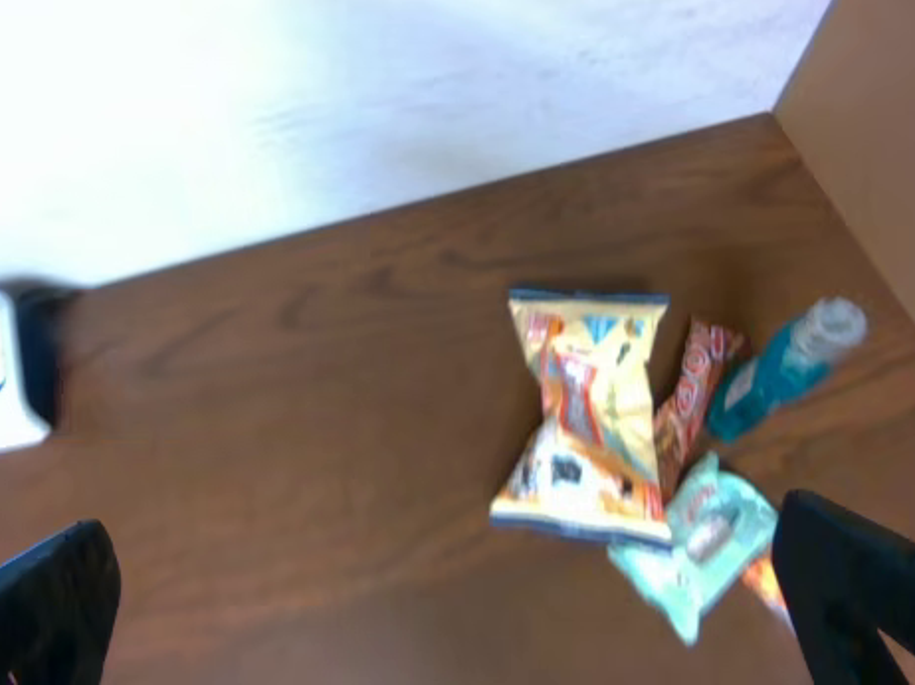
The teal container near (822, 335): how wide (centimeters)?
3.8 cm
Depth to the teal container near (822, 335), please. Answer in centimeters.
40.7 cm
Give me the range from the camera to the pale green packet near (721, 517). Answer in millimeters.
495 mm
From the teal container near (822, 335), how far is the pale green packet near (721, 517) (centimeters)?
16.9 cm
